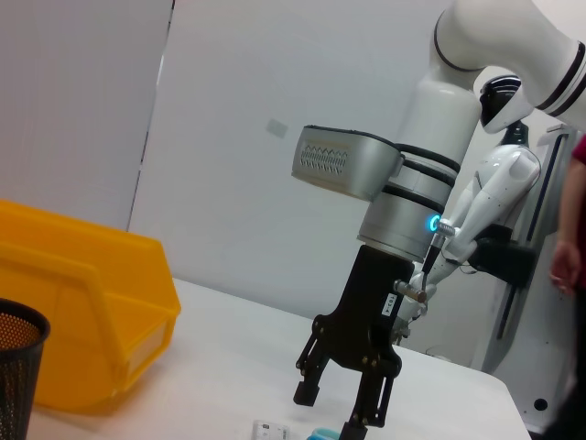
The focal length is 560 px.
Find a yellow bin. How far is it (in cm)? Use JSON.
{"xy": [83, 321], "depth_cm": 41.9}
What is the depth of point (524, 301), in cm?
193.1
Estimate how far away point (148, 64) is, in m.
0.851
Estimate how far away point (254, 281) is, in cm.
86.6
